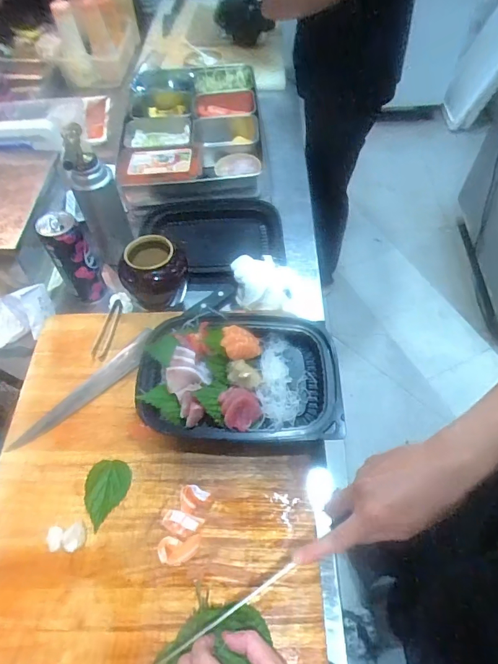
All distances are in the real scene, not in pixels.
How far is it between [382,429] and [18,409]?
1091 mm

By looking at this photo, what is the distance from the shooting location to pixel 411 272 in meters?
1.746

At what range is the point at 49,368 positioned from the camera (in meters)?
0.567

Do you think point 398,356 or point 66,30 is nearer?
point 66,30

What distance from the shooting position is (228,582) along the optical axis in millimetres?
430

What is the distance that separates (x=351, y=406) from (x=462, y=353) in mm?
462

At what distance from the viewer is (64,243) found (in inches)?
23.35

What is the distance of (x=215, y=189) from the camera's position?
763mm

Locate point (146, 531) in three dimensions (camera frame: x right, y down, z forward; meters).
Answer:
(-0.111, 0.217, 0.453)

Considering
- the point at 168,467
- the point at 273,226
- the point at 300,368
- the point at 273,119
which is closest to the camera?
the point at 168,467

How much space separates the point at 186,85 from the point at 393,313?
112.8 cm

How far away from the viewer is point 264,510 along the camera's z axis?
1.536 feet

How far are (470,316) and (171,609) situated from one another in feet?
5.167

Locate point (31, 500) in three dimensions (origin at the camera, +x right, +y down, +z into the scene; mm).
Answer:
(-249, 193, 479)

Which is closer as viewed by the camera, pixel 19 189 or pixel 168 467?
pixel 168 467

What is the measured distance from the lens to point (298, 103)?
3.583 ft

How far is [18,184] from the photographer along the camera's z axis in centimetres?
66.6

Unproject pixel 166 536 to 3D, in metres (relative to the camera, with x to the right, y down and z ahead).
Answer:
(-0.088, 0.220, 0.450)

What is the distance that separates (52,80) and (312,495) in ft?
3.576

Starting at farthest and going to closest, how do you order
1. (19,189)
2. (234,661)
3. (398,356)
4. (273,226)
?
(398,356), (273,226), (19,189), (234,661)

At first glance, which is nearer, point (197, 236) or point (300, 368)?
point (300, 368)

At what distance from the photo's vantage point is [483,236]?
153.0 cm

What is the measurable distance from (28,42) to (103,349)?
3.035 ft
